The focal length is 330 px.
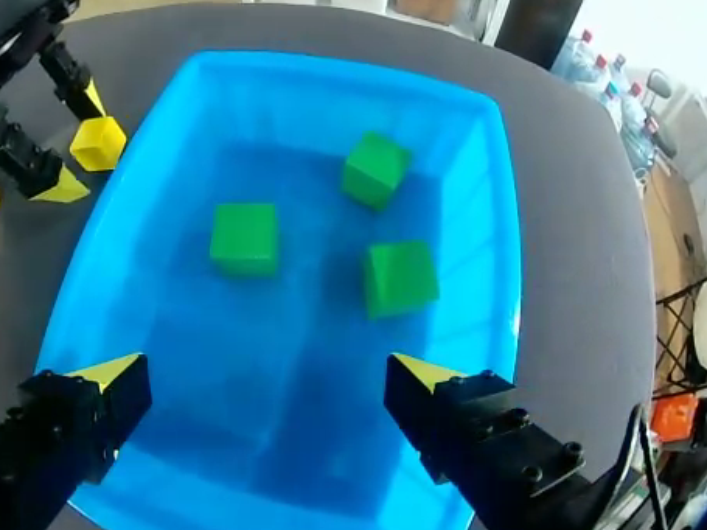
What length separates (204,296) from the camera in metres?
0.164

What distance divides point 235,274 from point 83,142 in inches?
6.12

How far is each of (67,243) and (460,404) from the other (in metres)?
0.247

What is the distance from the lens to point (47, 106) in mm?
205

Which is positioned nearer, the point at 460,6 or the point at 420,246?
the point at 420,246

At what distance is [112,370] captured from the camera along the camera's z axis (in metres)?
0.073

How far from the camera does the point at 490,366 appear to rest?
0.115m

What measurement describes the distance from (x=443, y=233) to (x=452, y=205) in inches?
0.68

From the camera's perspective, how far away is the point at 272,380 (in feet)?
0.512

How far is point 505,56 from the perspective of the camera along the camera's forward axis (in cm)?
28.3

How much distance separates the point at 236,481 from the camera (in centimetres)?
13.6

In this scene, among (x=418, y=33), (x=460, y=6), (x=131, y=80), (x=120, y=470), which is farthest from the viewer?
(x=460, y=6)

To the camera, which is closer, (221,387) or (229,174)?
(221,387)

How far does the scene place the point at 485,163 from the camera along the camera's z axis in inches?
5.64

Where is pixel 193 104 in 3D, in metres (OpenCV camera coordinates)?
(-0.084, -0.088, 0.148)

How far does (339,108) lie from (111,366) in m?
0.160

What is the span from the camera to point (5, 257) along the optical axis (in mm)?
152

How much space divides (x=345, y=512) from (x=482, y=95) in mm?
224

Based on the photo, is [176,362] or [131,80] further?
[131,80]

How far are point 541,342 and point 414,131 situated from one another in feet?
0.500

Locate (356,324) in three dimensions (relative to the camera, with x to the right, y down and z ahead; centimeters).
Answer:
(0.2, 3.1, 17.1)

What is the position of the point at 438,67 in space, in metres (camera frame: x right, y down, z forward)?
(0.088, -0.175, 0.256)

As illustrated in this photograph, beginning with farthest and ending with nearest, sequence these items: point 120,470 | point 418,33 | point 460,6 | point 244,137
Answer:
1. point 460,6
2. point 418,33
3. point 244,137
4. point 120,470
